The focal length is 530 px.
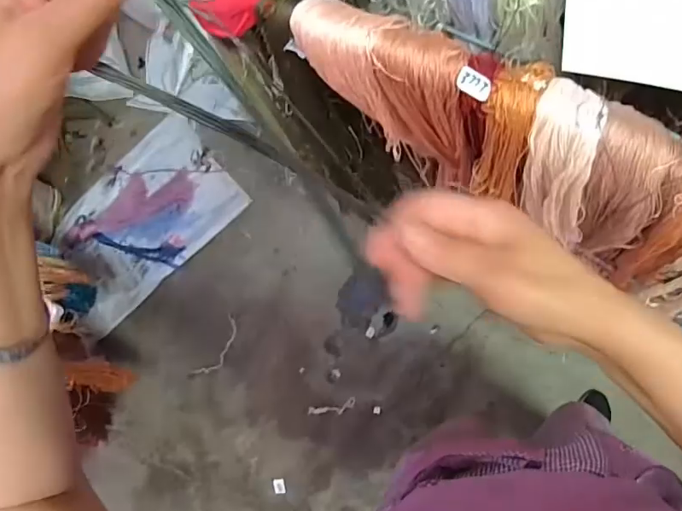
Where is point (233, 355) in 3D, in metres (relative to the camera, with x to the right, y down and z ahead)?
(-0.300, 0.275, 1.435)

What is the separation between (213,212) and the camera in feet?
5.136

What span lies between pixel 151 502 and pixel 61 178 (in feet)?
4.023

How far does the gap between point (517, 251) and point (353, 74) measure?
0.300 m

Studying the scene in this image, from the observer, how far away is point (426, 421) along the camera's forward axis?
1.289m

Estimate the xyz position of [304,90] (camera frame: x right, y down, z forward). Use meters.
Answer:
(-0.045, -0.196, 0.609)

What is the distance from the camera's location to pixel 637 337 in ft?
0.843

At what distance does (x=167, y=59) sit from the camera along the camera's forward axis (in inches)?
69.19

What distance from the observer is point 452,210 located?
0.957ft

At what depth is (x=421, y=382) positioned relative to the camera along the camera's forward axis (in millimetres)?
1324

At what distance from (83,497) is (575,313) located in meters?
0.329

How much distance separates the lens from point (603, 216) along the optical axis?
1.563 ft

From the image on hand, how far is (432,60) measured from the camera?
0.453m

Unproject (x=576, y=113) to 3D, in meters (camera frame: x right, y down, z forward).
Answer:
(0.203, -0.127, 0.419)

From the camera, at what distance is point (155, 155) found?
164.4 cm

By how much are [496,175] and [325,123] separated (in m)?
0.231
